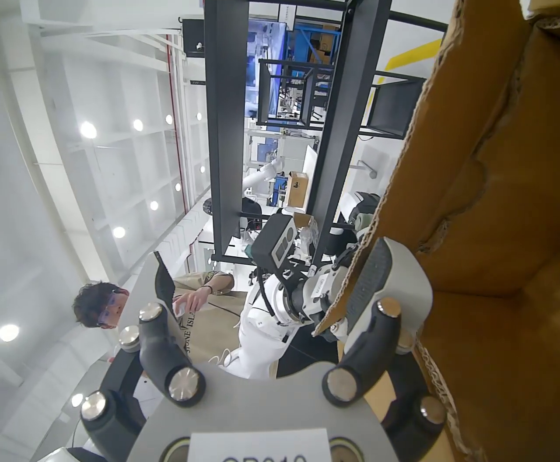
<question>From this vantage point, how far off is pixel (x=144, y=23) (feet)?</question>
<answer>7.6 ft</answer>
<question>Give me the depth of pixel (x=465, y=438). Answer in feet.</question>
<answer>0.4 ft</answer>
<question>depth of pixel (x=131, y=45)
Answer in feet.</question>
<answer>10.3 ft</answer>
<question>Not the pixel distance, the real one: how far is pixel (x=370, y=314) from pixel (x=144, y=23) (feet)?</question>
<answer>12.3 ft</answer>
